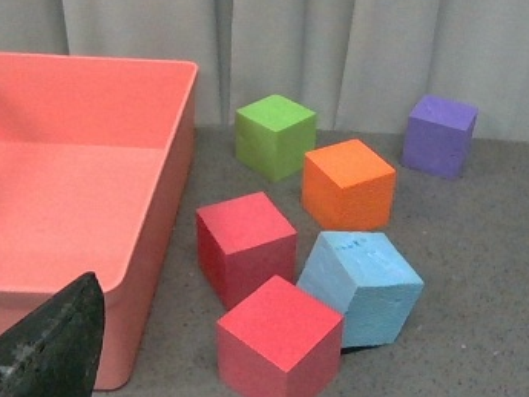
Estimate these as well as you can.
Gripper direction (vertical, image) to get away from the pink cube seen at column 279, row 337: up.
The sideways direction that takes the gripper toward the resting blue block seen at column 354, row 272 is right.
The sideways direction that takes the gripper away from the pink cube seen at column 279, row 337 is right.
